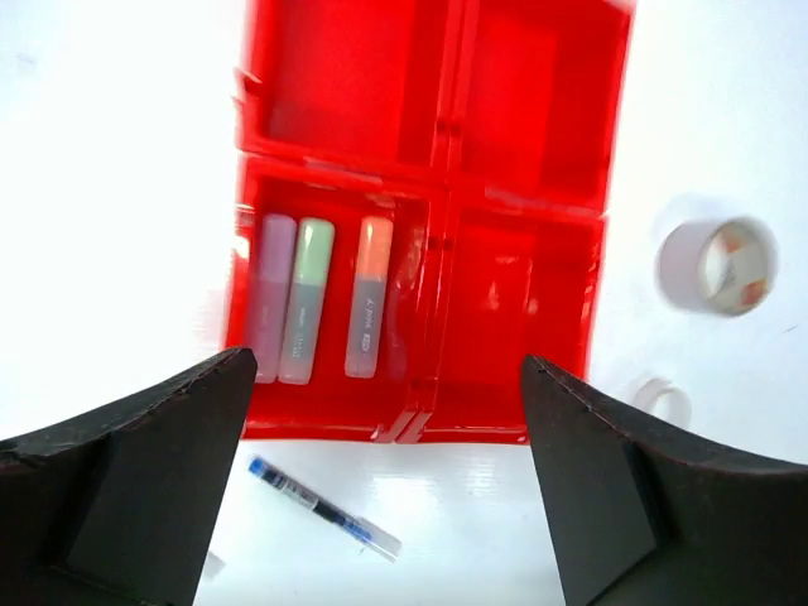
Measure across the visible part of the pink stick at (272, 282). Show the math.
Real size ≈ 11.6 cm
Opposite edges: (259, 381), (281, 215)
Size in the image = sqrt((281 - 259)^2 + (381 - 215)^2) = 167 px
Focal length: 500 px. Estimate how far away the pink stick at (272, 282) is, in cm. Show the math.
Depth = focal length * real size / size in the image = 500 * 11.6 / 167 = 34.7 cm
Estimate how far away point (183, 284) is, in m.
0.34
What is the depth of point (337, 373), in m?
0.37
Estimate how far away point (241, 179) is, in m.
0.27
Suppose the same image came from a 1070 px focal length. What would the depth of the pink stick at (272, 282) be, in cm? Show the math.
Depth = focal length * real size / size in the image = 1070 * 11.6 / 167 = 74.3 cm
